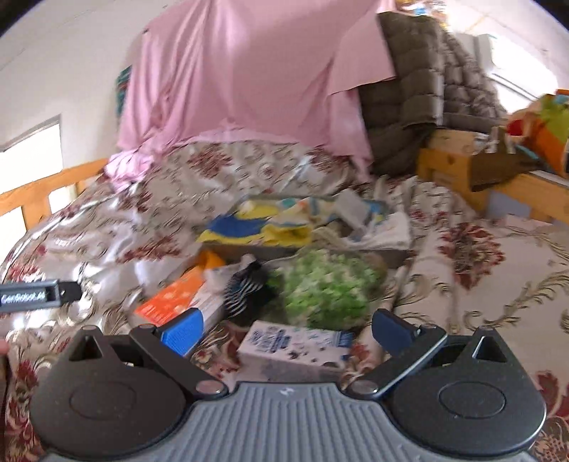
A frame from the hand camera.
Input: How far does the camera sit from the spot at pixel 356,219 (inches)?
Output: 16.2 inches
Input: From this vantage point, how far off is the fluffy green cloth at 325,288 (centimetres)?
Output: 30.0 centimetres
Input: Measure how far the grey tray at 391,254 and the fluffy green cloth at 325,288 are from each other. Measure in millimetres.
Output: 137 millimetres
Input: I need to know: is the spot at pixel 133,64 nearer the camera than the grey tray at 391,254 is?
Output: no
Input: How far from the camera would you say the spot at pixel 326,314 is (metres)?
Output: 0.287 metres
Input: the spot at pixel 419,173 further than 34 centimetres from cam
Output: yes
